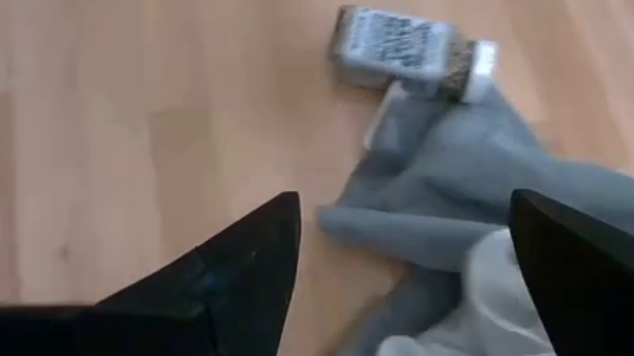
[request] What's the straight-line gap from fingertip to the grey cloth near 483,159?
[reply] 15 cm
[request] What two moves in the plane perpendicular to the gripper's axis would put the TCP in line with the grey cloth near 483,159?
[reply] right: 6 cm, down: 4 cm
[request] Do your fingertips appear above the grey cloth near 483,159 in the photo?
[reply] no
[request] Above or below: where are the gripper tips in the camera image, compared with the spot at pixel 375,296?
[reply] above
